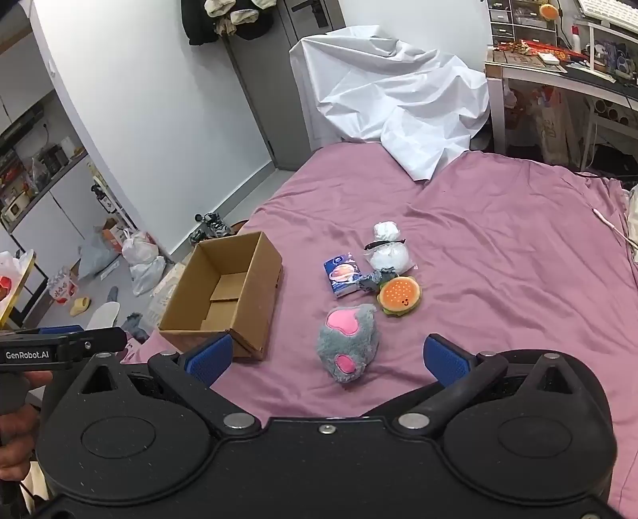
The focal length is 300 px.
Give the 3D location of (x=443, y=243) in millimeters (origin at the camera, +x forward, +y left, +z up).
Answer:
(464, -191, 33)

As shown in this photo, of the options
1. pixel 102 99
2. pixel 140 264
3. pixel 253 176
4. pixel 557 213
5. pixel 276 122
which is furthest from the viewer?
pixel 253 176

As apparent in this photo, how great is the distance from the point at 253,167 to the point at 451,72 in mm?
1338

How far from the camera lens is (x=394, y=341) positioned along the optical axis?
36.8 centimetres

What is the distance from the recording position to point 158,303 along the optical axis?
3.862 feet

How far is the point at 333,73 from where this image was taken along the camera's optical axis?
78.7cm

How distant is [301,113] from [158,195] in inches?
33.09

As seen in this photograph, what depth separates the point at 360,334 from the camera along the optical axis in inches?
12.88

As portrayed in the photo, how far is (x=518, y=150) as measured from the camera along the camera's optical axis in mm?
869

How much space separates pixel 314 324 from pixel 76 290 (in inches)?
84.48

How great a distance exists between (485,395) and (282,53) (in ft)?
5.096

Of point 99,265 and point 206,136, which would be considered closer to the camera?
point 206,136

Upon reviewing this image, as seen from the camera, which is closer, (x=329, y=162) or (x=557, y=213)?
(x=557, y=213)

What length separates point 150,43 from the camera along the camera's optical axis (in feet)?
3.067

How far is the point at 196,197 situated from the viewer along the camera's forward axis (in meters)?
1.460

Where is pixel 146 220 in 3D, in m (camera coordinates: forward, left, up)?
(1.263, 0.884, 0.212)

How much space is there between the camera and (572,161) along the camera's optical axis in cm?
67.9

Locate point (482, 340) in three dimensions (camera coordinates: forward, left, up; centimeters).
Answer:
(32.4, -19.1, -9.4)

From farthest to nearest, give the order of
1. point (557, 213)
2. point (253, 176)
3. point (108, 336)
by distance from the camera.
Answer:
1. point (253, 176)
2. point (557, 213)
3. point (108, 336)

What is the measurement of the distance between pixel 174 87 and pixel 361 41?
95.8cm

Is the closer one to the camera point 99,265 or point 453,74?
point 453,74

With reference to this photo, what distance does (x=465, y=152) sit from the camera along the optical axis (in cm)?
60.6

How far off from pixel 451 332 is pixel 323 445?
0.336m
